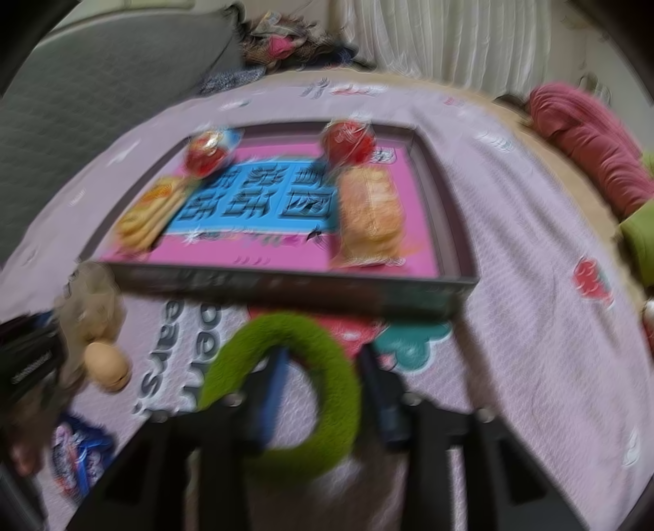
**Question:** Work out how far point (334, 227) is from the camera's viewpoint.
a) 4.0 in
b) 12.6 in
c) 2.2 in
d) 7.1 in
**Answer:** d

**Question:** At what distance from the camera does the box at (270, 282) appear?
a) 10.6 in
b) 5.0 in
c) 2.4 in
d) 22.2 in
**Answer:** b

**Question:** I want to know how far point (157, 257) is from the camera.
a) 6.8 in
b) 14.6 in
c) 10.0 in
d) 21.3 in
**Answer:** a

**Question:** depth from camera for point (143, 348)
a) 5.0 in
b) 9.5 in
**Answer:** a

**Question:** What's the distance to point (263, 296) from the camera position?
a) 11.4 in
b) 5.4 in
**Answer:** b

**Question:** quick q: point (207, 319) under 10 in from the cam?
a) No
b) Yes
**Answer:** b

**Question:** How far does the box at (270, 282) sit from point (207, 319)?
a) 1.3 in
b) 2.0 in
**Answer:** b

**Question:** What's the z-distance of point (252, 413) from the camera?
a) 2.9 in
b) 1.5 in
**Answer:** a

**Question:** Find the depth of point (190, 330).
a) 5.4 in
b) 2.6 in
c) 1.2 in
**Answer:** a

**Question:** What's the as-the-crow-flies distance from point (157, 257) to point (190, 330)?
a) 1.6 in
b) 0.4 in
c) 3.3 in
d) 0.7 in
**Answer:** c

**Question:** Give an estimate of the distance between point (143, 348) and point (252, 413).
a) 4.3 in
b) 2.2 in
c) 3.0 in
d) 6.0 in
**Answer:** a

